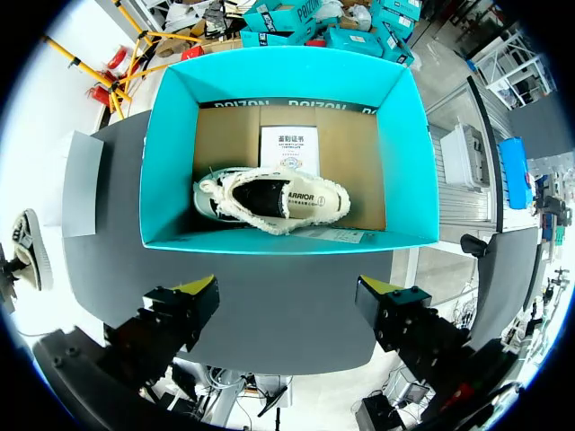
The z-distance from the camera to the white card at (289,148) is 0.347 meters.
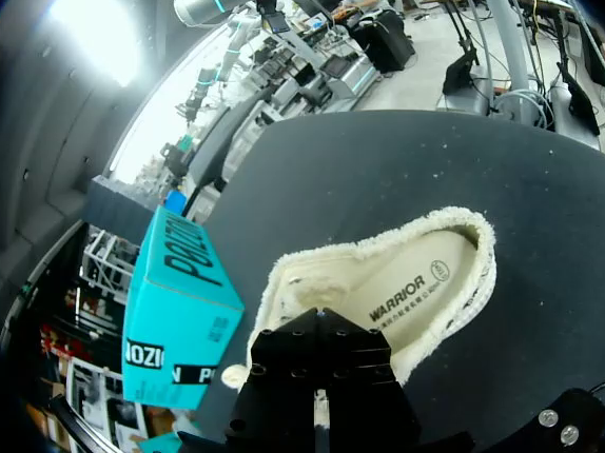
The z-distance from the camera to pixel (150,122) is 3.629 meters.
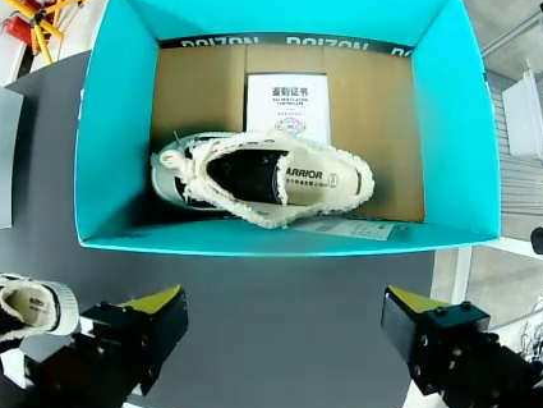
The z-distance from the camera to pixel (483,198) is 0.208 meters.
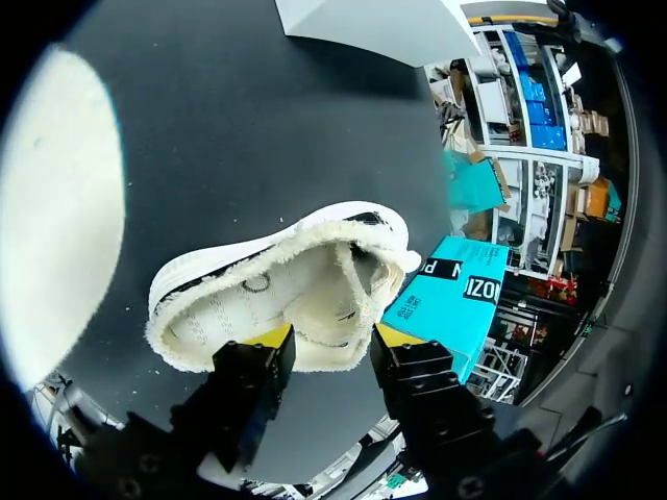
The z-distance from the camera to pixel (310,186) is 0.204 meters.
